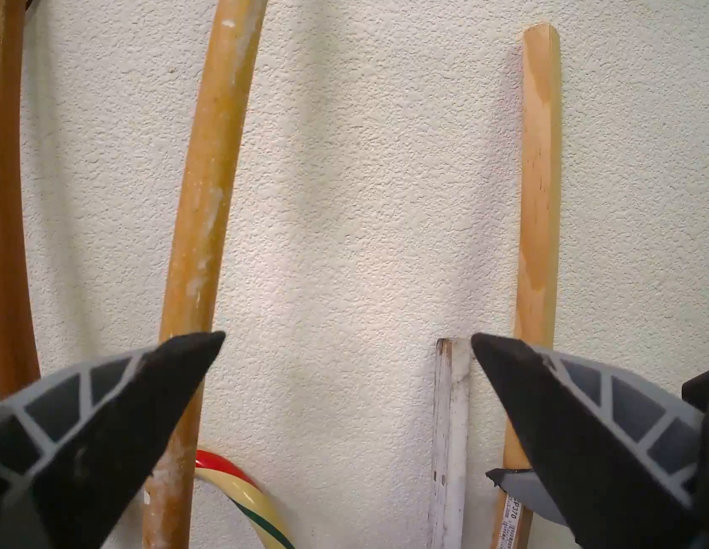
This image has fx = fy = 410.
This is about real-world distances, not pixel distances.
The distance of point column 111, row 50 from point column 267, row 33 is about 11.5 cm.
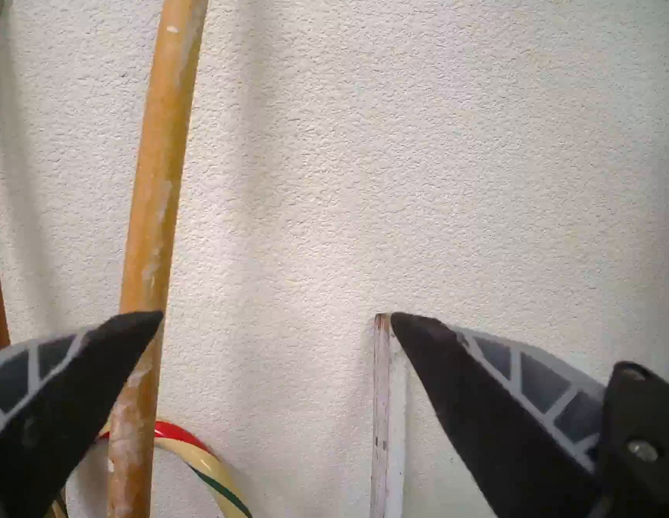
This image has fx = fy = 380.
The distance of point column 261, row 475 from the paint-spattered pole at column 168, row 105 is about 34.1 cm.
